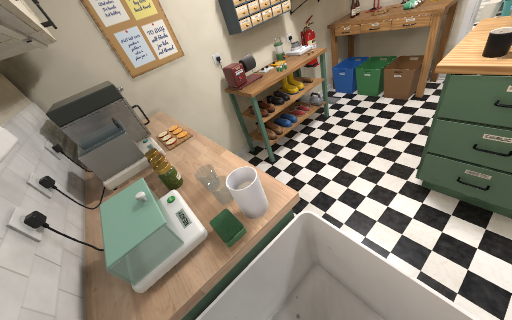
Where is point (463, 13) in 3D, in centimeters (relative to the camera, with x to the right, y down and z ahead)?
(210.0, -148.3, 199.4)

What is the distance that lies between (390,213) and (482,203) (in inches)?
19.70

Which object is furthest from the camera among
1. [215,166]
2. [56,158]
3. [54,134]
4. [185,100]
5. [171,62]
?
[185,100]

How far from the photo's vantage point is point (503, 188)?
3.437 feet

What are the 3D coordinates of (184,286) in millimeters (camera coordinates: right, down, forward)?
(-175, 310, 483)

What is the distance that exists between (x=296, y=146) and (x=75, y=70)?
6.382 feet

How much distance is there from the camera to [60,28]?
1.180 meters

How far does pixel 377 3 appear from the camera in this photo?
2.449 metres

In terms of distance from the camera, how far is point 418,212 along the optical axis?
132.9 cm

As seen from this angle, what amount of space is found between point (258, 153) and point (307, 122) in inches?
30.80

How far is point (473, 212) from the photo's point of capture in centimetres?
123.5

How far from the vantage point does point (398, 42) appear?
2.521 metres

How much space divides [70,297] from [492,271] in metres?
1.769

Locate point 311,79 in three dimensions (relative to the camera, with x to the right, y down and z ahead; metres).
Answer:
(0.615, -0.892, 2.182)

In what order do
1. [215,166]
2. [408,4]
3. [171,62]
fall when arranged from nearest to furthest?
1. [215,166]
2. [171,62]
3. [408,4]

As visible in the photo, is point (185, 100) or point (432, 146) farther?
point (185, 100)

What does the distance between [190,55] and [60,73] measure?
0.871m

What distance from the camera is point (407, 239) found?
1.228 m

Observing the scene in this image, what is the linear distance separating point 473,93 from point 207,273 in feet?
4.433

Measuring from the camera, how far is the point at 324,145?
2.118 meters

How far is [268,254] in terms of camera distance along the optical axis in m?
0.557

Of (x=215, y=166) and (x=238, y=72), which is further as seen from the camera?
(x=238, y=72)

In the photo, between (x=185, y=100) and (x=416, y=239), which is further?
(x=185, y=100)
